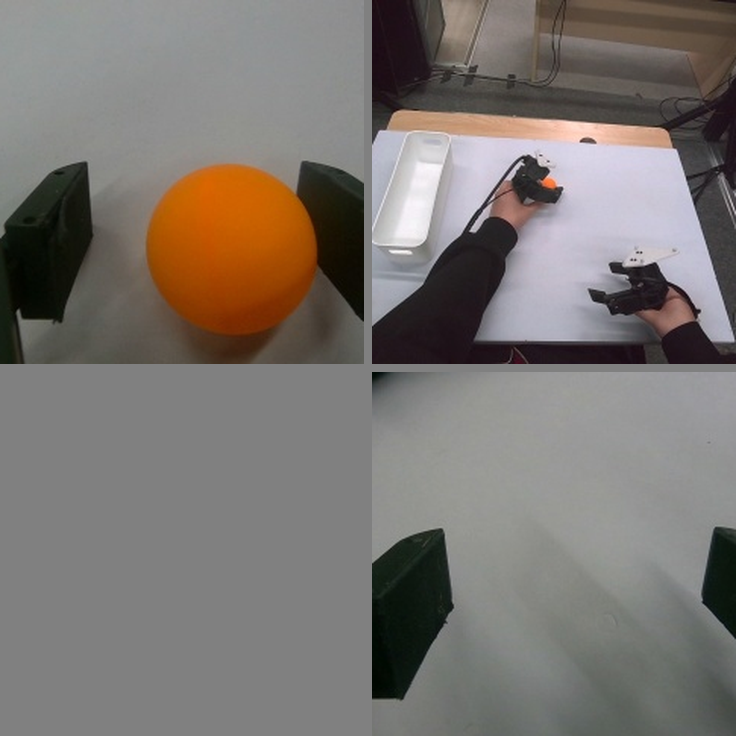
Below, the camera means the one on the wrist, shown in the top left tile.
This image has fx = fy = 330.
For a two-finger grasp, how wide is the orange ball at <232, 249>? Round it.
4 cm
